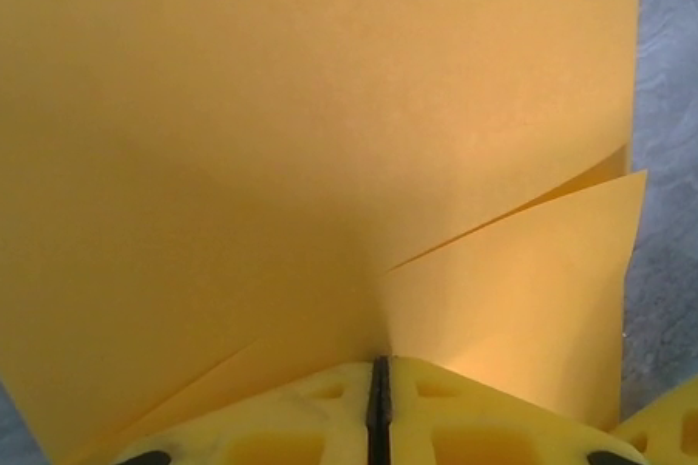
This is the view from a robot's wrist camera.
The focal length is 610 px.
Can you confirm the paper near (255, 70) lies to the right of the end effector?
no

